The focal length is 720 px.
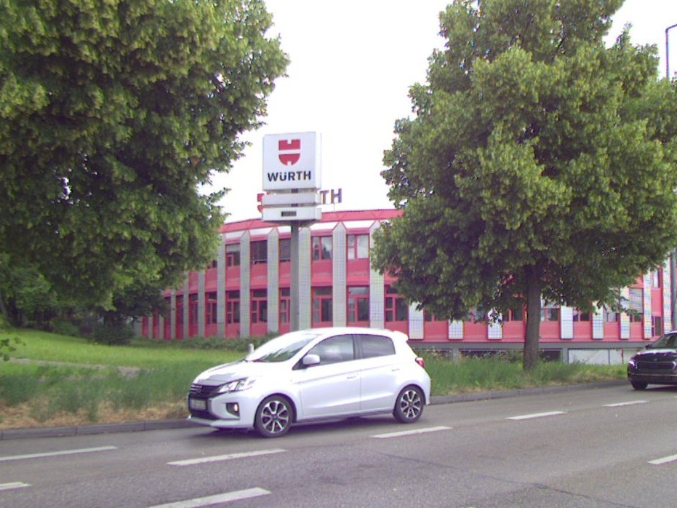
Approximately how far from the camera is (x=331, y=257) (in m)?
40.8

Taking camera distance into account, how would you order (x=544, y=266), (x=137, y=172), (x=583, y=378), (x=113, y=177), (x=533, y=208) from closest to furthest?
1. (x=113, y=177)
2. (x=137, y=172)
3. (x=533, y=208)
4. (x=583, y=378)
5. (x=544, y=266)

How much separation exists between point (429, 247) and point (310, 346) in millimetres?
9587

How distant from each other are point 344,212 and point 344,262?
279 cm

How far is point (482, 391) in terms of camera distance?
1547 cm

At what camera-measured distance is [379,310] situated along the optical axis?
39.6 meters

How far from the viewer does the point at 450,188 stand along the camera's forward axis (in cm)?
2033

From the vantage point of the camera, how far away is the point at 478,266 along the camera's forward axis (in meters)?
18.7

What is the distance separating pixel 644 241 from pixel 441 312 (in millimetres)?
7010

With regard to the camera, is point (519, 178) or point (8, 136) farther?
point (519, 178)

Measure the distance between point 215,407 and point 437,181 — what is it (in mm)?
11953

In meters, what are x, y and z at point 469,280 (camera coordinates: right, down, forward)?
(3.37, 0.67, 18.68)

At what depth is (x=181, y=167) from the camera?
38.3ft

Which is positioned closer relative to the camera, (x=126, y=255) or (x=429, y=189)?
(x=126, y=255)

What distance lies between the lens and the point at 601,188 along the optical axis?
687 inches

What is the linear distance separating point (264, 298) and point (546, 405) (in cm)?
3061

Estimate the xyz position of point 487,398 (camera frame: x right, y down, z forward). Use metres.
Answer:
(3.12, 2.90, 14.94)

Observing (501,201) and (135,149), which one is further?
(501,201)

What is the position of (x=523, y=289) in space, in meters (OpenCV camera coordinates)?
(5.64, 1.06, 22.04)

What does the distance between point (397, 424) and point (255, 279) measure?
32.9 metres

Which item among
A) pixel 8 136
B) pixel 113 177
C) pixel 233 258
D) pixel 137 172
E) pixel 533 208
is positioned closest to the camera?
pixel 8 136

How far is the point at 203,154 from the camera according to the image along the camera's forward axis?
11.9 m

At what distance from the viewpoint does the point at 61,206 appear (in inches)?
444
